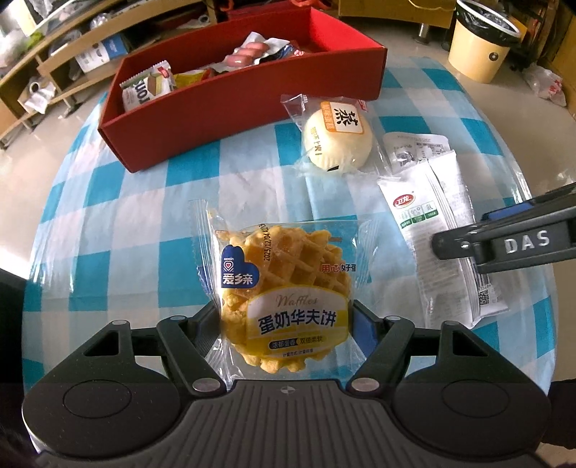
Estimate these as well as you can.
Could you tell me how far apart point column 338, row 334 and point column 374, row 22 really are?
approximately 1234 millimeters
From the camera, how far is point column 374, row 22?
approximately 805 millimeters
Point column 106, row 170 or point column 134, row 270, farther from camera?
point column 106, row 170
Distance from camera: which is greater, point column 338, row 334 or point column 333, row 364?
point column 333, row 364
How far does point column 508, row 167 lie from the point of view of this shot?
approximately 219 millimeters
